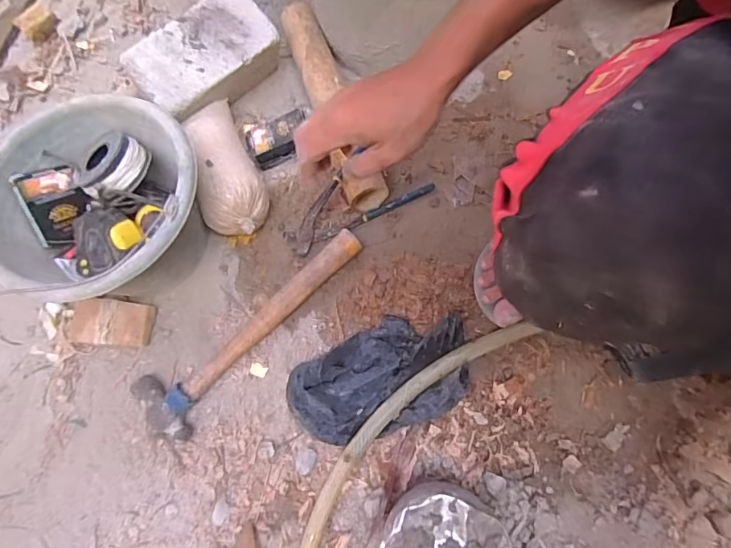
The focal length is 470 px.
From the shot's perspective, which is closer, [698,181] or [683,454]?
[698,181]

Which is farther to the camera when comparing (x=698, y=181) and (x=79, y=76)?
(x=79, y=76)

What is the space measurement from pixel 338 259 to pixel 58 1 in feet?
2.397

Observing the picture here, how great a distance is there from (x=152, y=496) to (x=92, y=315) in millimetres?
240

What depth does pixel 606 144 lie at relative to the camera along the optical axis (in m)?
0.195

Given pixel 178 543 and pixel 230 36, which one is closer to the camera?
pixel 178 543

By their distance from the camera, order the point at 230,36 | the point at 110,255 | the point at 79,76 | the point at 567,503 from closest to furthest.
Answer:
1. the point at 567,503
2. the point at 110,255
3. the point at 230,36
4. the point at 79,76

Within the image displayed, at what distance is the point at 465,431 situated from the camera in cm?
55.0

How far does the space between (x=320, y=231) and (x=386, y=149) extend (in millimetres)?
266

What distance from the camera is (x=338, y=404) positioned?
0.554m

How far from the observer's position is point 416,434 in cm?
55.4

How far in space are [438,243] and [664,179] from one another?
1.518ft

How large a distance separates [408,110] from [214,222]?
338mm

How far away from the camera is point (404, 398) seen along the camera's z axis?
21.85 inches

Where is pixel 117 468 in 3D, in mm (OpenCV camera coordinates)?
(-300, 236, 581)

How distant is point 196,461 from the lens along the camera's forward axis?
0.573 meters

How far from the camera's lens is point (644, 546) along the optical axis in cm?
49.3

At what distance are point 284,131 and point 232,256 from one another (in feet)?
0.655

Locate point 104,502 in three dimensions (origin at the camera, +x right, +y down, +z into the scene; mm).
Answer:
(-310, 273, 571)

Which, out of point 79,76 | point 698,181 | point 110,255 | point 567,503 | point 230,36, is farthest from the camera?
point 79,76

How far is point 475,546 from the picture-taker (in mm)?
436

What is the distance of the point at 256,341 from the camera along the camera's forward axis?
1.979ft

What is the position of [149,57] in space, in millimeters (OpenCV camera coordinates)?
(-285, -287, 631)
